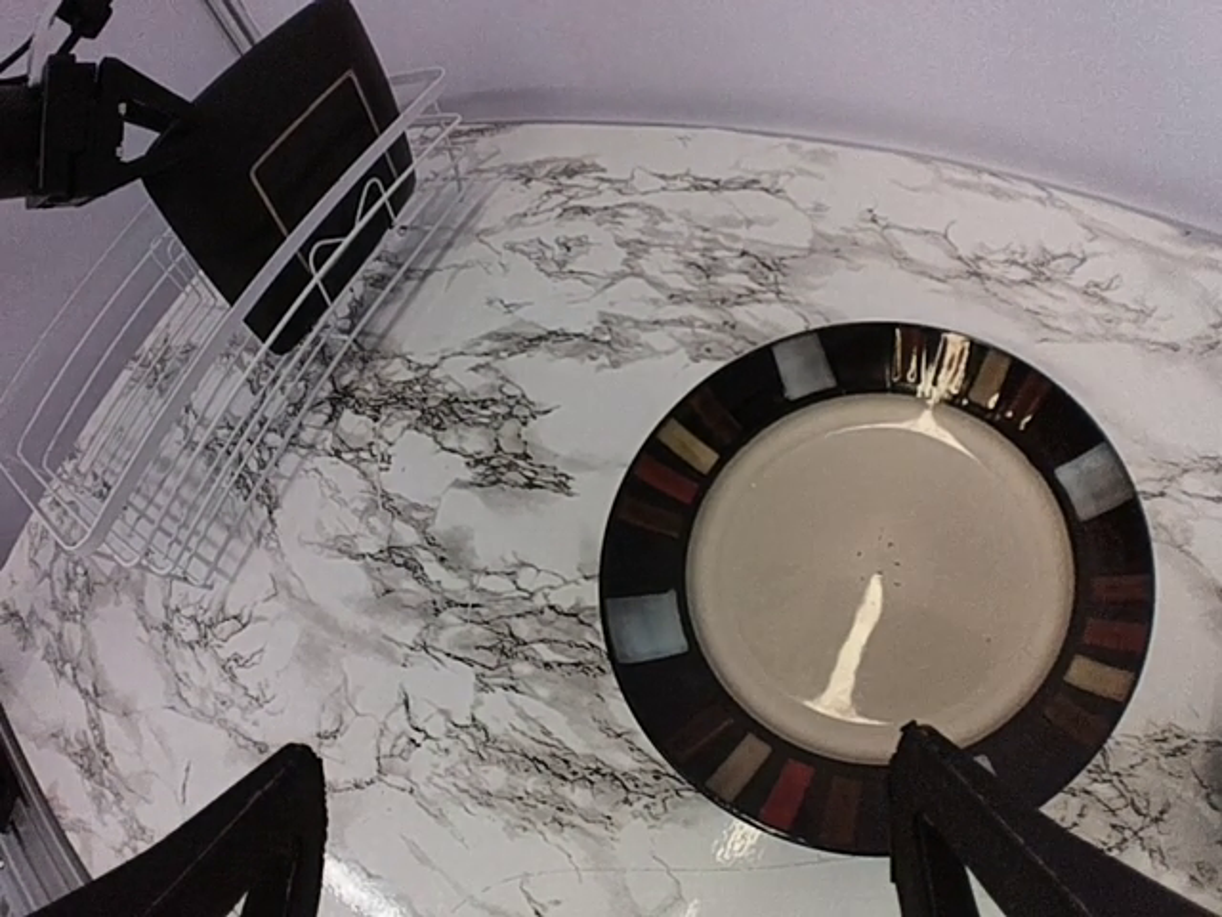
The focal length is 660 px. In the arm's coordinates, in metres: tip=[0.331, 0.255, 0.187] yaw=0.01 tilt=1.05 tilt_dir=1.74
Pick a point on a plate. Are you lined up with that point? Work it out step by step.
Plate: pixel (881, 530)
Where the gripper would land if it went straight down: (714, 811)
Offset right in the picture ≈ 0.080 m
Offset up in the picture ≈ 0.101 m
Picture right, in the arm's axes = (cos(yaw), sin(yaw)) = (cos(0.01), sin(0.01)) = (1.000, 0.010)
Picture up, in the arm's axes = (-sin(yaw), cos(yaw)) = (-0.010, 1.000)
Move = offset right × picture right + offset up × picture up = 0.080 × (1.000, 0.010) + 0.101 × (-0.010, 1.000) = (0.079, 0.102) m
New position = tip + move = (0.331, 0.255) + (0.079, 0.102) = (0.410, 0.357) m
Distance to move = √(0.079² + 0.102²) = 0.129 m
Lined up (within 0.02 m)? 0.129 ≥ 0.02, so no
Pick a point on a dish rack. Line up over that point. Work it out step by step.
Dish rack: pixel (149, 447)
Where the gripper would land if it went straight down: (714, 811)
Offset right in the picture ≈ -0.264 m
Offset up in the picture ≈ 0.158 m
Picture right, in the arm's axes = (cos(yaw), sin(yaw)) = (cos(0.01), sin(0.01)) = (1.000, 0.010)
Picture up, in the arm's axes = (-sin(yaw), cos(yaw)) = (-0.010, 1.000)
Move = offset right × picture right + offset up × picture up = -0.264 × (1.000, 0.010) + 0.158 × (-0.010, 1.000) = (-0.266, 0.155) m
New position = tip + move = (0.331, 0.255) + (-0.266, 0.155) = (0.065, 0.410) m
Distance to move = √((-0.266)² + 0.155²) = 0.308 m
Lined up already (within 0.02 m)? 0.308 ≥ 0.02, so no
